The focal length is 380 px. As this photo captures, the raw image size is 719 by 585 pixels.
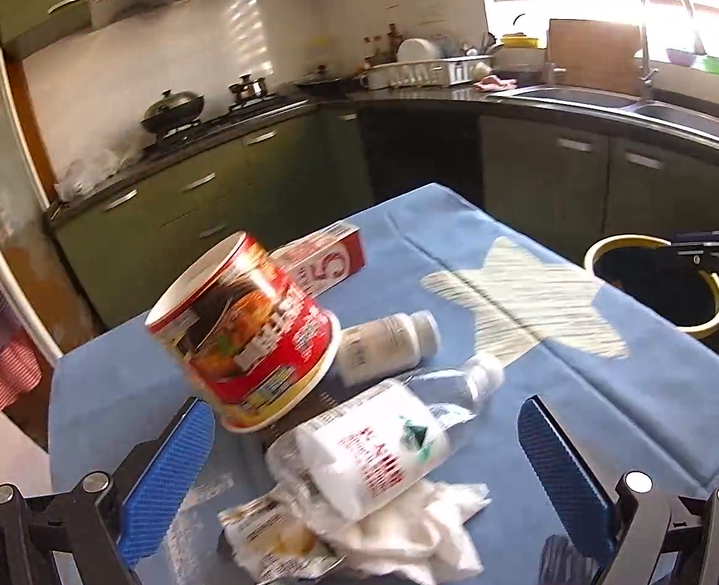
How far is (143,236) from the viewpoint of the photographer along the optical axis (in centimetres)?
134.4

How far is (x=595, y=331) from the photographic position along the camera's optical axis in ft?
1.002

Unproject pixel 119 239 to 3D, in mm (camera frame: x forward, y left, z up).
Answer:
(1284, 960, 216)

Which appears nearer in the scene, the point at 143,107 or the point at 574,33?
the point at 574,33

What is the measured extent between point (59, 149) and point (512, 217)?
2.022m

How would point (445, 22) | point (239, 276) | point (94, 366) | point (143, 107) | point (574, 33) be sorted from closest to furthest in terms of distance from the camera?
1. point (239, 276)
2. point (94, 366)
3. point (574, 33)
4. point (445, 22)
5. point (143, 107)

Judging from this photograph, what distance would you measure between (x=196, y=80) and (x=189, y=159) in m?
0.669

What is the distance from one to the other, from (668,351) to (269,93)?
1919mm

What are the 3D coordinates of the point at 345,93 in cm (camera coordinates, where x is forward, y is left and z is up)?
(159.7, 6.6, 92.6)

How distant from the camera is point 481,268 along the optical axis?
1.381 ft

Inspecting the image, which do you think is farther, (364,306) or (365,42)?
(365,42)

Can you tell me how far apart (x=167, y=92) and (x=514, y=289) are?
1713 mm

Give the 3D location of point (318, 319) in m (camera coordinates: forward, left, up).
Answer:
(0.263, 0.028, -0.019)

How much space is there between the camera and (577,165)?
0.792 m

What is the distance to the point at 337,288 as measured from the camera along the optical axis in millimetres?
441

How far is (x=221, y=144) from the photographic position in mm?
1403

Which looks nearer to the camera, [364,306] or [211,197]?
[364,306]

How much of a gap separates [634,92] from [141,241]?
6.253ft

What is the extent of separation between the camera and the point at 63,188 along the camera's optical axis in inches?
48.70

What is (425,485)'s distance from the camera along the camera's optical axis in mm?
208

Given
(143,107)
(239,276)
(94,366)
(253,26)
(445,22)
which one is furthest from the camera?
(253,26)

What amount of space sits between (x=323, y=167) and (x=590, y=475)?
178.6 centimetres

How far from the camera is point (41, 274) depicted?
0.893 m
